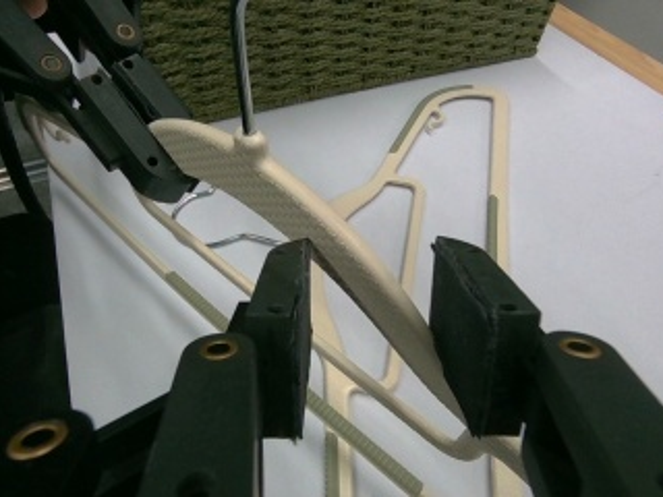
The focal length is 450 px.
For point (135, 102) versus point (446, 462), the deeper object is point (446, 462).
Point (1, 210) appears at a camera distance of 105.6 centimetres.
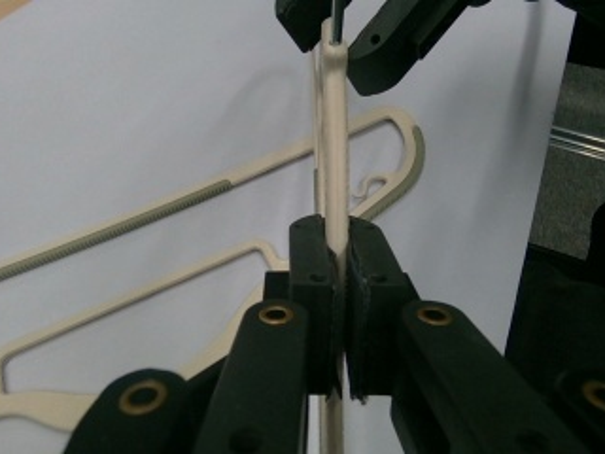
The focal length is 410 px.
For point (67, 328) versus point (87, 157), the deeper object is point (87, 157).
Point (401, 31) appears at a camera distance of 11.1 centimetres.
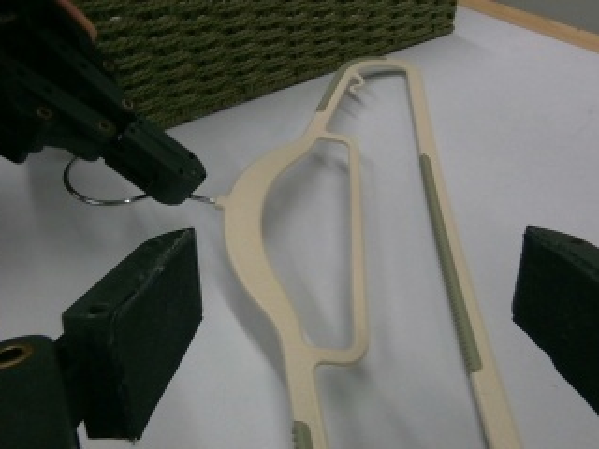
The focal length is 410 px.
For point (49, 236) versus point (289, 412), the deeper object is point (49, 236).
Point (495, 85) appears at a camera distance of 33.0 centimetres.
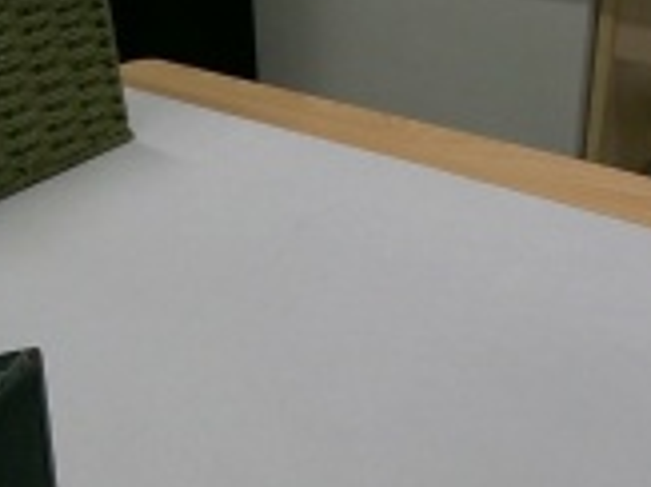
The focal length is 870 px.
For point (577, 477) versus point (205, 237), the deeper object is point (205, 237).
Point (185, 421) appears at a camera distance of 33.8 centimetres.
